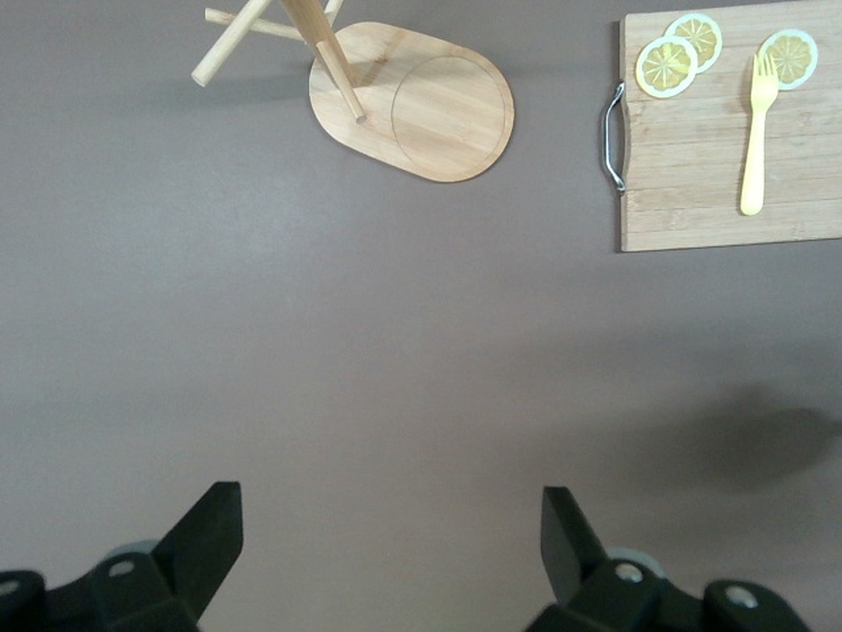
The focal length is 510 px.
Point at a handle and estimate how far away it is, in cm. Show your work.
Position in the image: (755, 170)
Opposite edges: (752, 215), (753, 115)
Size in the image = √((753 − 752)² + (215 − 115)²) = 100 px
Actual size ≈ 10.1 cm
Distance from the camera = focal length × actual size / size in the image = 510 × 10.1 / 100 = 51.5 cm
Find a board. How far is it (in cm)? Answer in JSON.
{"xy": [686, 138], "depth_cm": 52.9}
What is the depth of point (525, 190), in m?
0.555
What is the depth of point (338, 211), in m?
0.560
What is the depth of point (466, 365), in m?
0.587
